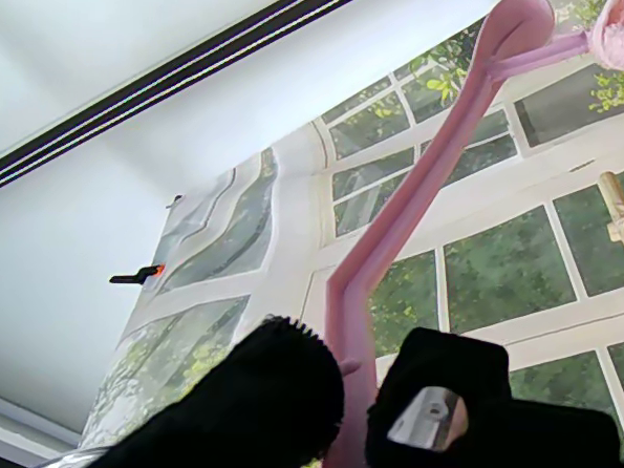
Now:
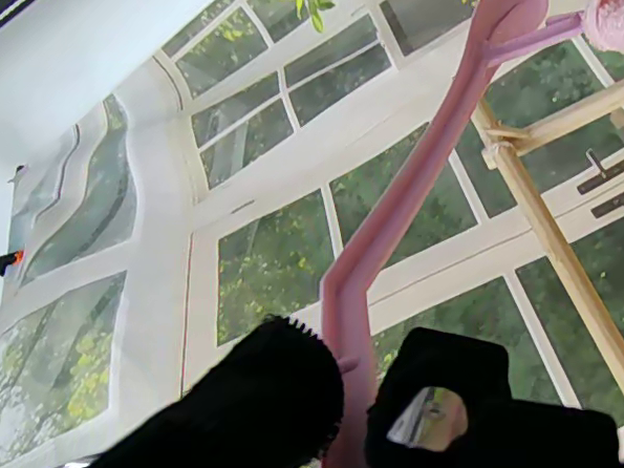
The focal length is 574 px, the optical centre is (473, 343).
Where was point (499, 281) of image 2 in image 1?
[591, 355]
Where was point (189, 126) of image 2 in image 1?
[329, 182]
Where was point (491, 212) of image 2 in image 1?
[590, 291]
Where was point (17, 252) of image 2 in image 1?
[159, 266]
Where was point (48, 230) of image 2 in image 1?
[190, 251]
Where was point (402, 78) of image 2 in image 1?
[525, 165]
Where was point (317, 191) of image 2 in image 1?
[431, 251]
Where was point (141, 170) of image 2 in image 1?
[280, 213]
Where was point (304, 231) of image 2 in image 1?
[414, 284]
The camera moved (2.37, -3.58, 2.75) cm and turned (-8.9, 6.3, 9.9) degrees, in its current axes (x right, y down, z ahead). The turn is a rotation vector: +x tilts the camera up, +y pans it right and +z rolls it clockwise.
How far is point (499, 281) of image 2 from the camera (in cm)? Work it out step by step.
Match in image 1: (591, 355)
Lens distortion: small
Corrected for the turn = (591, 355) rotated by (8.9, -6.3, -9.9) degrees = (520, 251)
Parallax in y = 251 - 281 = -30 px
Pixels from centre = 251 - 343 = -92 px
Depth = (focal length · move down - pixels from centre · move ahead) / parallax = (574 · (-3.58) - (-92) · 2.75) / (-30) = (-2054.92 - (-253)) / (-30) = -1801.92 / (-30) = 60.1 cm
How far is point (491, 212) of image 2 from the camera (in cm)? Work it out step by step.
Match in image 1: (590, 291)
Lens distortion: small
Corrected for the turn = (590, 291) rotated by (8.9, -6.3, -9.9) degrees = (510, 187)
Parallax in y = 187 - 212 = -25 px
Pixels from centre = 187 - 343 = -156 px
Depth = (focal length · move down - pixels from centre · move ahead) / parallax = (574 · (-3.58) - (-156) · 2.75) / (-25) = (-2054.92 - (-429)) / (-25) = -1625.92 / (-25) = 65.0 cm
